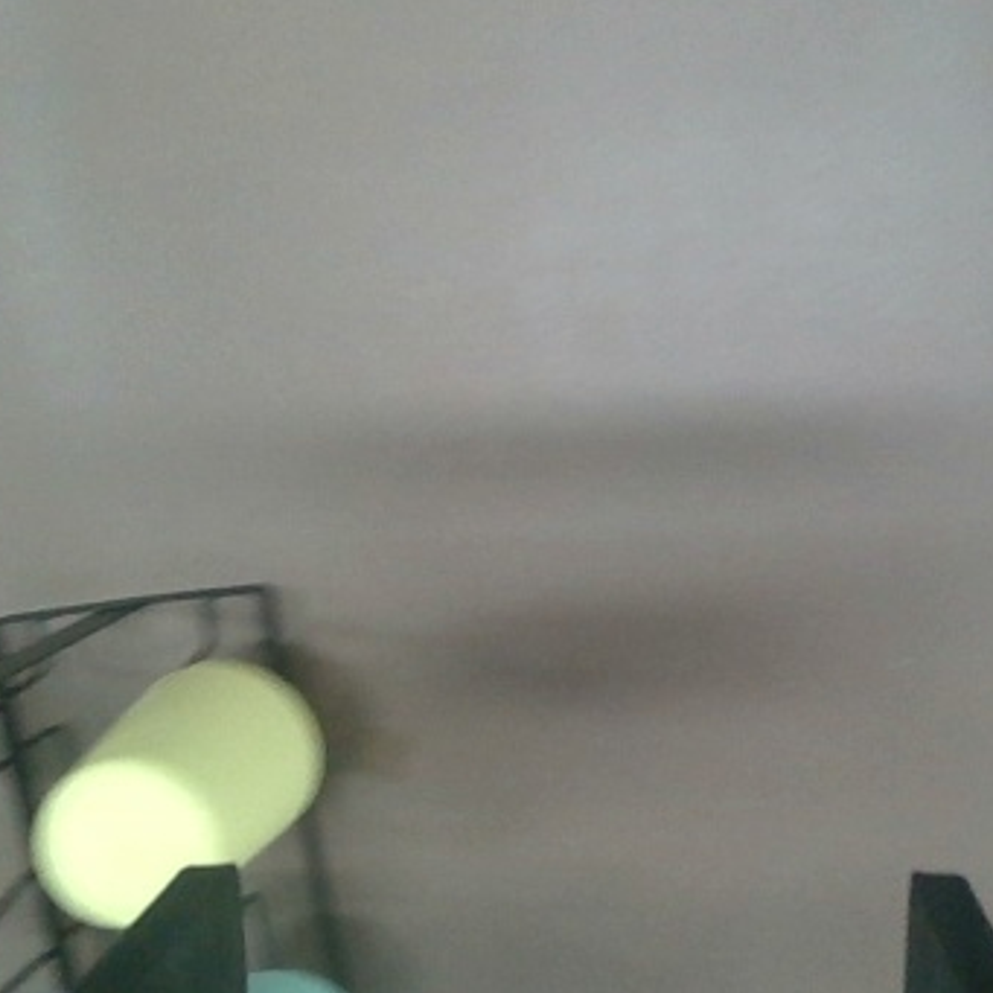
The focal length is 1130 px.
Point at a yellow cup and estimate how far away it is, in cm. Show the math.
Pixel: (205, 773)
Edges: (68, 908), (290, 686)
Apparent size = √((290 − 68)² + (908 − 686)²) = 314 px
True size ≈ 10.9 cm
Distance = focal length × true size ÷ apparent size = 1130 × 10.9 ÷ 314 = 39.2 cm
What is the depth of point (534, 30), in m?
0.46
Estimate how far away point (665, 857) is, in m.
0.52
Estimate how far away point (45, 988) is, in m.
0.53
